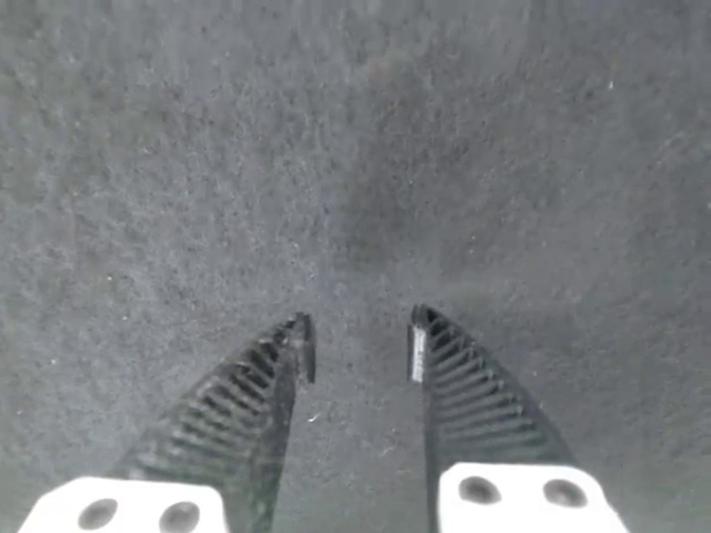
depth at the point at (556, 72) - 0.12 metres
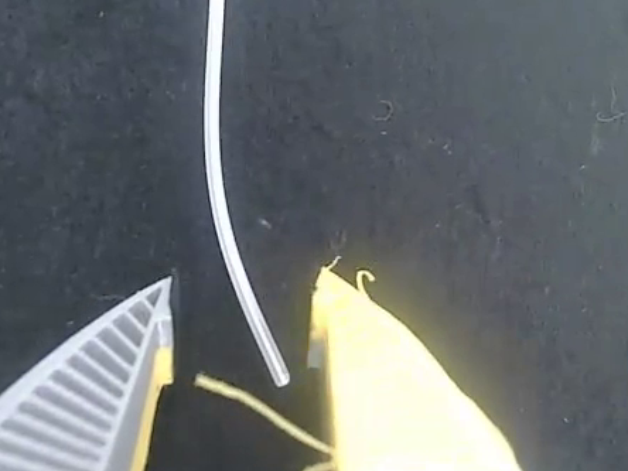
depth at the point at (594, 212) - 0.24 metres
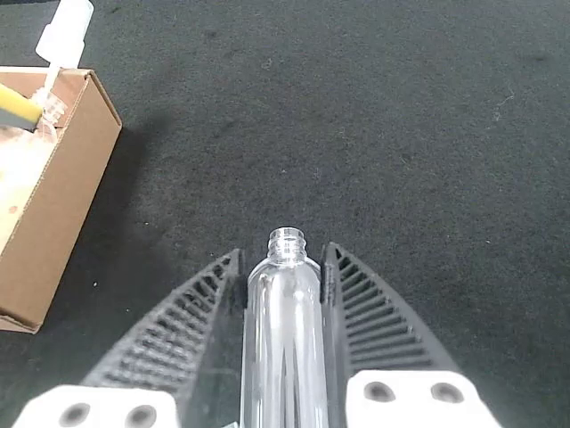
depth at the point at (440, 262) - 0.22 metres
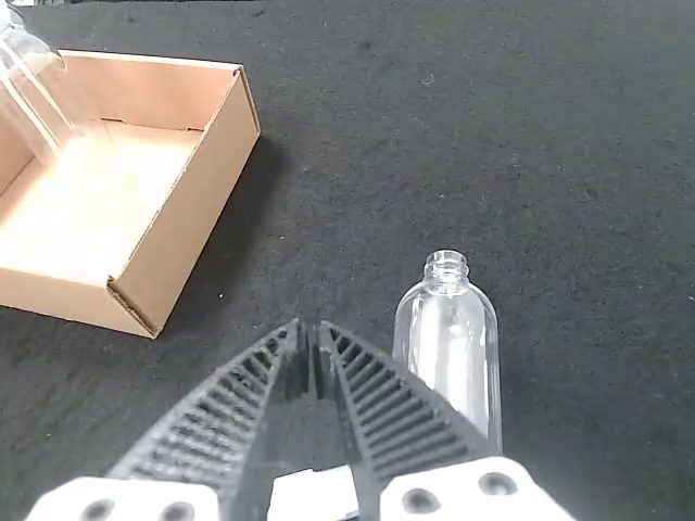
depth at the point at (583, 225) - 0.25 metres
